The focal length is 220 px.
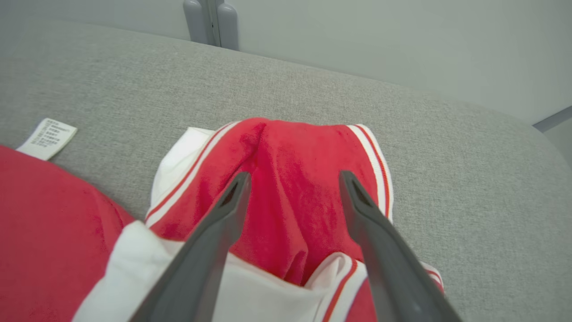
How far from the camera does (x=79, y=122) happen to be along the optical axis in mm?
166

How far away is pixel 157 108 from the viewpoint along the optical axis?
0.602ft

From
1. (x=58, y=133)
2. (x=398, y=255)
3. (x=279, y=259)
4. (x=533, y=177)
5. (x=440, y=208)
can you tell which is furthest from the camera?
(x=533, y=177)

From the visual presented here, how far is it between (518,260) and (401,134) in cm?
15.0

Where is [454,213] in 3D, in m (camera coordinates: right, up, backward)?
(0.149, -0.046, -0.192)

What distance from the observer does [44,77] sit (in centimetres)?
18.0

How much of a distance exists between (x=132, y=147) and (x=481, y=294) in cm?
29.4

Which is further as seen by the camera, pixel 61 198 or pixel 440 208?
pixel 440 208

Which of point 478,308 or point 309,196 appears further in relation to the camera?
point 478,308

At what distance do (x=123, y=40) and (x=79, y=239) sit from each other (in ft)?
0.64

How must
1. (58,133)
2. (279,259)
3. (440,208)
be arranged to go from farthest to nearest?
(440,208)
(58,133)
(279,259)

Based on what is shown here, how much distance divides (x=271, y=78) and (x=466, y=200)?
0.22 m

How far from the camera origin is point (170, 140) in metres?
0.17

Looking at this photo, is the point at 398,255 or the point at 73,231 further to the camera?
the point at 73,231

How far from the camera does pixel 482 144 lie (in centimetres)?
23.8

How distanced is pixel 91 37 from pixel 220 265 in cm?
27.1

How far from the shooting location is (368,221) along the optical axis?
78mm

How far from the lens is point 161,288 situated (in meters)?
0.06

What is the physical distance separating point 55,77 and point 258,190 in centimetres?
21.1

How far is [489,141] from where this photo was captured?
9.56 inches

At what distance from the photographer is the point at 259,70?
0.23 m

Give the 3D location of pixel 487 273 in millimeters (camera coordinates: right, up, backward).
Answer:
(165, -93, -174)

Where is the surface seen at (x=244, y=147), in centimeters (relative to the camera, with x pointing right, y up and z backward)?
(-2.3, 0.7, -12.7)
